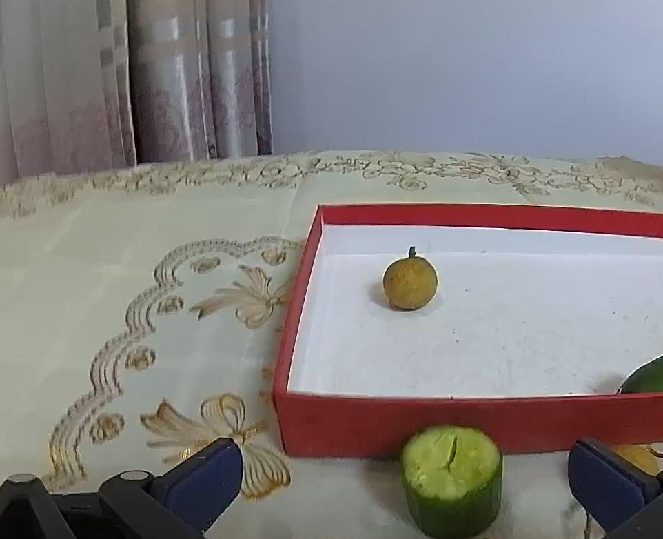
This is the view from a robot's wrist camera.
[INFO] nearest to cam (the cut cucumber stub @ (451,481)|the spot at pixel (250,271)): cut cucumber stub @ (451,481)
[INFO] nearest to cam (the red tray @ (548,423)|the brown round fruit @ (409,283)): red tray
[INFO] nearest to cam (the spot at pixel (213,17)|the spot at pixel (72,318)): spot at pixel (72,318)
[INFO] nearest to cam (the spot at pixel (615,150)|the spot at pixel (290,165)): spot at pixel (290,165)
